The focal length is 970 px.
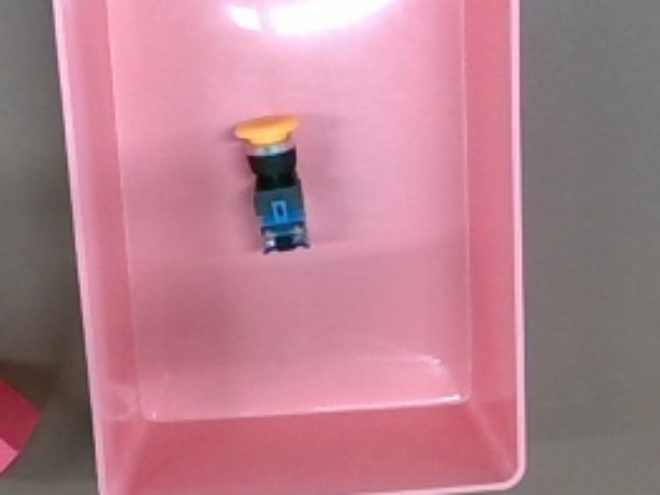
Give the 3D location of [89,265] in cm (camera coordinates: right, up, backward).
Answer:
(-13.2, -0.9, -52.9)

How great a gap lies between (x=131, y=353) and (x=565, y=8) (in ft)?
1.138

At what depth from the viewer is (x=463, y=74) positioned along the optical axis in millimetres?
598

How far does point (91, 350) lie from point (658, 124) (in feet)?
1.222

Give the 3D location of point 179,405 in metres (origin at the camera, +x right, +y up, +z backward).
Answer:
(-0.099, -0.103, -0.644)

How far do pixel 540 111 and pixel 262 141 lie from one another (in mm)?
178

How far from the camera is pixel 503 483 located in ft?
1.828

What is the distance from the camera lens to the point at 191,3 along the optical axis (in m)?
0.580

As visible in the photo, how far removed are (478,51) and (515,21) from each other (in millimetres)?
72

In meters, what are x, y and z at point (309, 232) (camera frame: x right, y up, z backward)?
(-0.013, 0.010, -0.620)

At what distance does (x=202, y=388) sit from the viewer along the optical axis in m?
0.642

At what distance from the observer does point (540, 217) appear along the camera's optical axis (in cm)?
62.5

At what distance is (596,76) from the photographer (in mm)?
605

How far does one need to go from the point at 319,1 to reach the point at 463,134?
12.1cm

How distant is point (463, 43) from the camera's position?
59.3cm

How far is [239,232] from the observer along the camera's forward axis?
618 mm

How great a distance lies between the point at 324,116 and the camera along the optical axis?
60.2 centimetres
